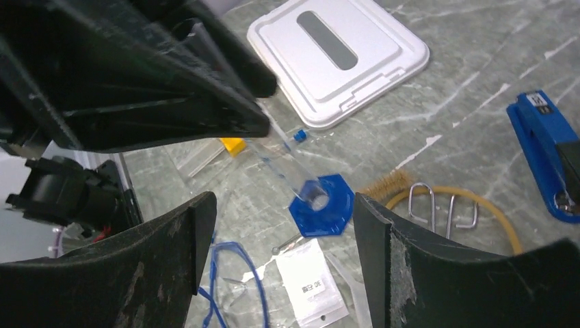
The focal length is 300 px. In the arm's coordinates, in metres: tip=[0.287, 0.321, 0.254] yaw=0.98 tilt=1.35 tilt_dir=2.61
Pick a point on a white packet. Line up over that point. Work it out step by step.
White packet: at (317, 301)
Going straight down, the gripper lands at: (321, 239)
Error right in the image ~ -0.037 m
Error up in the image ~ -0.038 m
Image right, in the arm's axes = (cos(yaw), sin(yaw)) = (cos(0.98), sin(0.98)) = (0.557, 0.830)
Image up, in the arm's axes = (-sin(yaw), cos(yaw)) = (-0.830, 0.557)
Move = error right * image right + error up * image up = -0.037 * (0.557, 0.830) + (-0.038) * (-0.830, 0.557) = (0.011, -0.052) m
New position = tip + move = (0.287, 0.321) + (0.011, -0.052) = (0.298, 0.269) m
Distance to move = sqrt(0.011**2 + (-0.052)**2) = 0.053 m
Lined up before moving (within 0.02 m)? 0.053 >= 0.02, so no
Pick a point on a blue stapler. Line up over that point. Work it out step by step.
Blue stapler: at (546, 134)
Going straight down, the gripper lands at: (321, 239)
Error right in the image ~ 0.227 m
Error up in the image ~ 0.116 m
Image right, in the arm's axes = (cos(yaw), sin(yaw)) = (cos(0.98), sin(0.98)) = (0.557, 0.830)
Image up, in the arm's axes = (-sin(yaw), cos(yaw)) = (-0.830, 0.557)
Move = error right * image right + error up * image up = 0.227 * (0.557, 0.830) + 0.116 * (-0.830, 0.557) = (0.030, 0.253) m
New position = tip + move = (0.287, 0.321) + (0.030, 0.253) = (0.317, 0.574) m
Distance to move = sqrt(0.030**2 + 0.253**2) = 0.255 m
Lined up before moving (within 0.02 m)? 0.255 >= 0.02, so no
